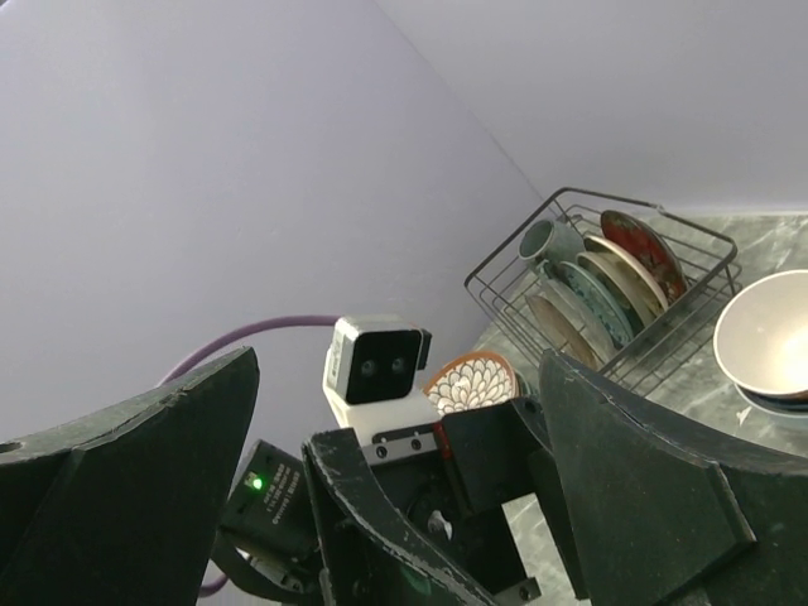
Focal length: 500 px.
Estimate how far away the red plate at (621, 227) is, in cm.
61.3
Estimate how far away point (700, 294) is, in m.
0.648
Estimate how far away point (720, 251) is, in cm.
67.4
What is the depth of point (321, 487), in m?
0.200
